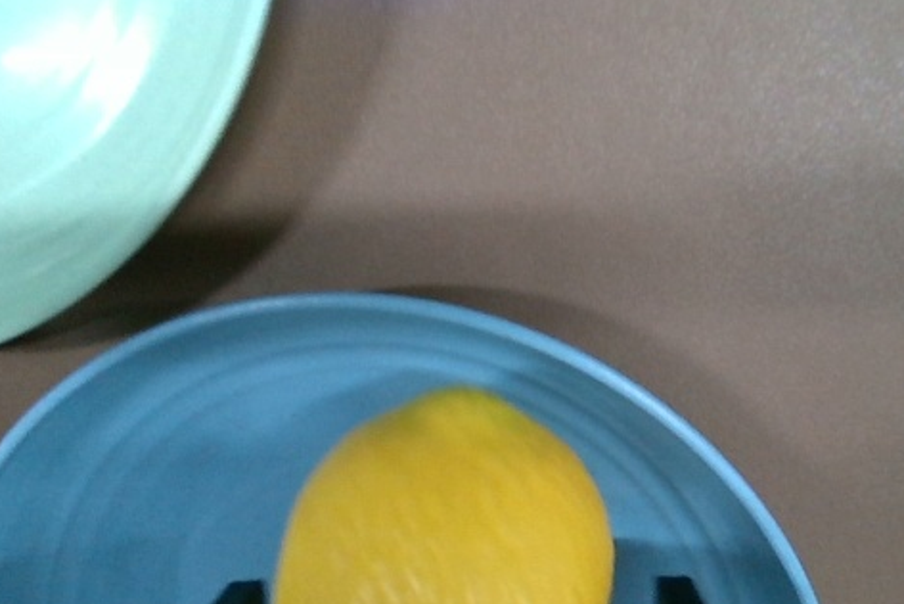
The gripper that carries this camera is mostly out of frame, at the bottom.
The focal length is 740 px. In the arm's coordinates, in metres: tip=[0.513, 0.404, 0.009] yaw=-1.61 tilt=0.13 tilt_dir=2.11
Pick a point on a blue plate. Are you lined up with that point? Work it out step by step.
Blue plate: pixel (138, 493)
Going straight down, the gripper lands at: (463, 595)
Error right in the image ≈ -0.074 m
Error up in the image ≈ 0.021 m
Image right, in the arm's axes = (cos(yaw), sin(yaw)) = (cos(-1.61), sin(-1.61)) = (-0.039, -0.999)
Image up, in the arm's axes = (-sin(yaw), cos(yaw)) = (0.999, -0.039)
Move = error right * image right + error up * image up = -0.074 * (-0.039, -0.999) + 0.021 * (0.999, -0.039) = (0.024, 0.073) m
Goal = tip + move = (0.513, 0.404) + (0.024, 0.073) = (0.537, 0.477) m
Length of the move = sqrt(0.024^2 + 0.073^2) = 0.077 m
Lined up (within 0.02 m)? 0.077 >= 0.02, so no
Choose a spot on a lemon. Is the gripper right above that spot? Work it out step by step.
Lemon: pixel (445, 566)
Going straight down, the gripper lands at: (463, 595)
Error right in the image ≈ 0.004 m
Error up in the image ≈ 0.027 m
Image right, in the arm's axes = (cos(yaw), sin(yaw)) = (cos(-1.61), sin(-1.61)) = (-0.039, -0.999)
Image up, in the arm's axes = (-sin(yaw), cos(yaw)) = (0.999, -0.039)
Move = error right * image right + error up * image up = 0.004 * (-0.039, -0.999) + 0.027 * (0.999, -0.039) = (0.027, -0.005) m
Goal = tip + move = (0.513, 0.404) + (0.027, -0.005) = (0.540, 0.399) m
Length of the move = sqrt(0.027^2 + (-0.005)^2) = 0.027 m
Lined up (within 0.02 m)? 0.027 >= 0.02, so no
